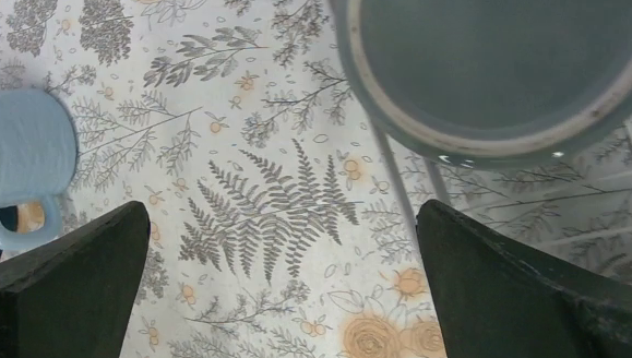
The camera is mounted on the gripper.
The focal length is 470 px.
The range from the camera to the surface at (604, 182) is 25.9 cm.
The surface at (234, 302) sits 36.9 cm from the camera.
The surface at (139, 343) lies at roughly 41.9 cm from the camera.
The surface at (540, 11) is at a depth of 14.2 cm.
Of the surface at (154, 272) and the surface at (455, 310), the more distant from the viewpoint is the surface at (154, 272).
